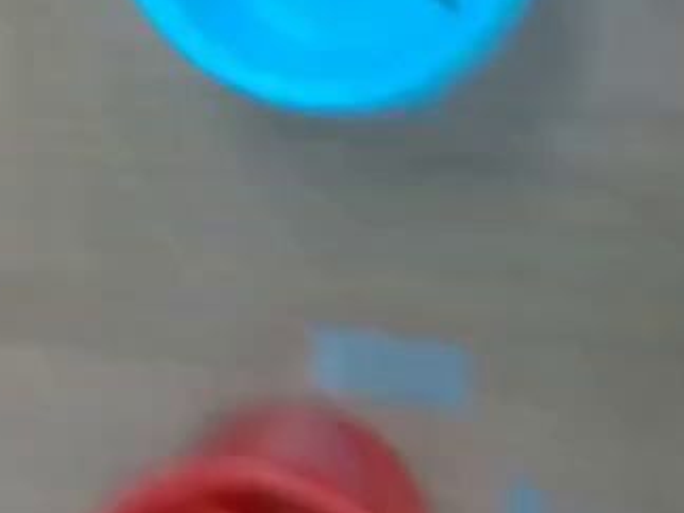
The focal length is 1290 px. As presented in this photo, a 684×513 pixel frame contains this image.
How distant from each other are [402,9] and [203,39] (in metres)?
0.076

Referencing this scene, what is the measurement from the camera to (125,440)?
388 millimetres

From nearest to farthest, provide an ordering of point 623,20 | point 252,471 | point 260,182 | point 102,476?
1. point 252,471
2. point 623,20
3. point 260,182
4. point 102,476

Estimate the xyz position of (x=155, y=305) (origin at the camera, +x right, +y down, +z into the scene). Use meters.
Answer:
(-0.055, 0.014, 0.379)

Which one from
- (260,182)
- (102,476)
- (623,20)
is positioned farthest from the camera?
(102,476)

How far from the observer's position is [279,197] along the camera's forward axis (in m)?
0.367

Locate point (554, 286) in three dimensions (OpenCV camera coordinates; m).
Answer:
(0.059, 0.008, 0.360)

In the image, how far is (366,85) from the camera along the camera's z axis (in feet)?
0.927

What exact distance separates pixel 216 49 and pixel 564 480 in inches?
6.48

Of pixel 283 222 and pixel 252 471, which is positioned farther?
pixel 283 222

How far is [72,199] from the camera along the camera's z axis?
377 millimetres

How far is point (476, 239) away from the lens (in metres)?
0.361

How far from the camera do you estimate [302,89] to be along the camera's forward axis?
0.934 feet

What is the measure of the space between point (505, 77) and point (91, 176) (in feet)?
0.402

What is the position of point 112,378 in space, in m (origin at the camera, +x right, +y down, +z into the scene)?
(-0.068, 0.036, 0.385)

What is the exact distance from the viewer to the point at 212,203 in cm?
37.0

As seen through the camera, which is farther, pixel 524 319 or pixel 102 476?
pixel 102 476

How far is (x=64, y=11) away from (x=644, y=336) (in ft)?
0.614

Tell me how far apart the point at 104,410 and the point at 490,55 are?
15.5 centimetres

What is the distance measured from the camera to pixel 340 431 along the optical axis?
0.362 m

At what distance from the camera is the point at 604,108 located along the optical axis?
0.349m

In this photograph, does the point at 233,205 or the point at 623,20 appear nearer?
the point at 623,20
